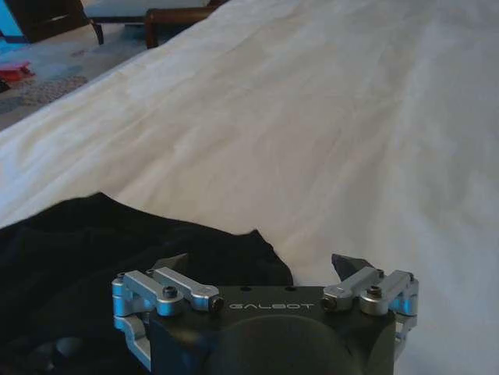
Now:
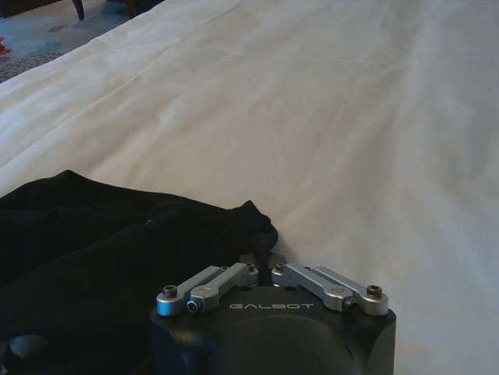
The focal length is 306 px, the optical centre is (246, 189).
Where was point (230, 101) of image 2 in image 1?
[238, 133]
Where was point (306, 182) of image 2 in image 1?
[304, 209]
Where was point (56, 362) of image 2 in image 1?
[91, 360]
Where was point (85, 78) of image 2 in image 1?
[109, 110]
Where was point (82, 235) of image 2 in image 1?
[110, 255]
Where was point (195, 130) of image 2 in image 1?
[206, 160]
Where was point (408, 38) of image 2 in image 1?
[402, 73]
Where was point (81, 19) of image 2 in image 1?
[100, 43]
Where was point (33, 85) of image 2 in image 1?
[62, 116]
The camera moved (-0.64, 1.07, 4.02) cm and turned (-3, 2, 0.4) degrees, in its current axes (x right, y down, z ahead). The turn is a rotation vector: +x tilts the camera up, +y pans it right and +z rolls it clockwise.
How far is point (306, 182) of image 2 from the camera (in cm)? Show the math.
In image 1: (304, 209)
Lens distortion: small
Without the rotation = (304, 209) rotated by (3, -2, -0.4) degrees = (293, 193)
Shift in x = 293 - 306 = -13 px
Pixels from centre = 293 - 246 = 47 px
Depth = (focal length × move right - pixels from centre × move ahead) / shift = (306 × (-0.64) - 47 × 4.02) / (-13) = (-195.84 - 188.94) / (-13) = -384.78 / (-13) = 29.6 cm
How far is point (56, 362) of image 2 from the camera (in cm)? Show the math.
In image 1: (91, 360)
Lens distortion: small
Without the rotation = (91, 360) rotated by (3, -2, -0.4) degrees = (83, 344)
Shift in x = 83 - 56 = 27 px
Pixels from centre = 83 - 246 = -163 px
Depth = (focal length × move right - pixels from centre × move ahead) / shift = (306 × (-0.64) - (-163) × 4.02) / 27 = (-195.84 - (-655.26)) / 27 = 459.42 / 27 = 17.0 cm
